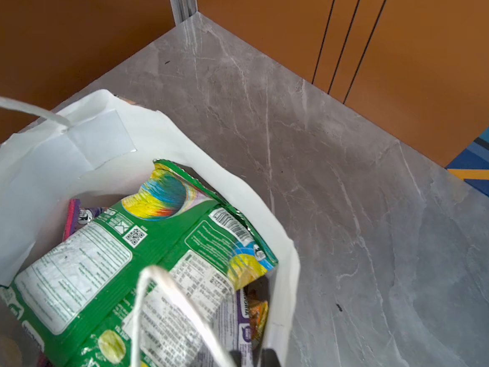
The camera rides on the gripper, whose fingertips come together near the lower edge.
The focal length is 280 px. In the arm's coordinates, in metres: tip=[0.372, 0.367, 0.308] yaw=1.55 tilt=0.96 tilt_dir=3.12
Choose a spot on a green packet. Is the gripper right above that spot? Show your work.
Green packet: at (174, 226)
Where the gripper would land: (246, 363)
Offset right in the image ≈ -0.051 m
Offset up in the image ≈ 0.080 m
Image right, in the arm's axes = (cos(yaw), sin(yaw)) = (cos(1.55), sin(1.55)) = (0.021, 1.000)
Image up, in the arm's axes = (-sin(yaw), cos(yaw)) = (-1.000, 0.021)
Move = offset right × image right + offset up × image up = -0.051 × (0.021, 1.000) + 0.080 × (-1.000, 0.021) = (-0.081, -0.049) m
Target = tip + move = (0.372, 0.367) + (-0.081, -0.049) = (0.291, 0.318) m
Length of the move = √((-0.081)² + (-0.049)²) = 0.095 m
Lined up (within 0.02 m)? 0.095 ≥ 0.02, so no
